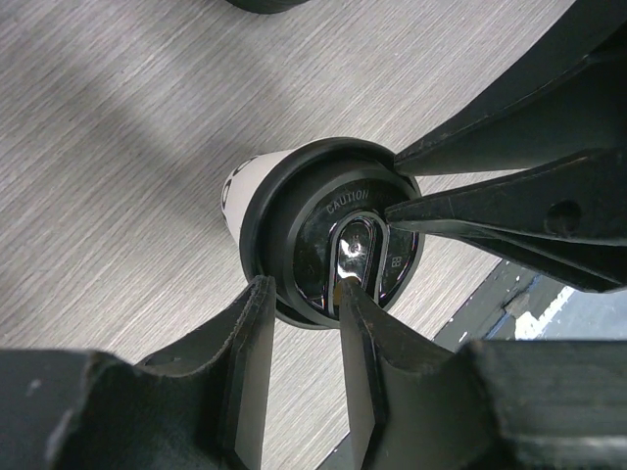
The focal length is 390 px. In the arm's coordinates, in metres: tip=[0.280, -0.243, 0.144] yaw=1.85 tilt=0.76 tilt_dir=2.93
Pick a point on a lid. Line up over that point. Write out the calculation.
Lid: pixel (304, 225)
Spot straight below the gripper: (301, 280)
Offset right in the image ~ 0.000 m
Offset up in the image ~ 0.023 m
Image right, in the arm's axes = (cos(yaw), sin(yaw)) = (cos(1.85), sin(1.85)) = (-0.276, 0.961)
Image up, in the arm's axes = (-sin(yaw), cos(yaw)) = (-0.961, -0.276)
Move = offset right * image right + offset up * image up = 0.000 * (-0.276, 0.961) + 0.023 * (-0.961, -0.276) = (-0.022, -0.006) m
Target = tip + move = (0.280, -0.243) + (-0.022, -0.006) = (0.258, -0.249) m
Length of the move = sqrt((-0.022)**2 + (-0.006)**2) = 0.023 m
Already lined up (within 0.02 m)? 0.023 >= 0.02, so no
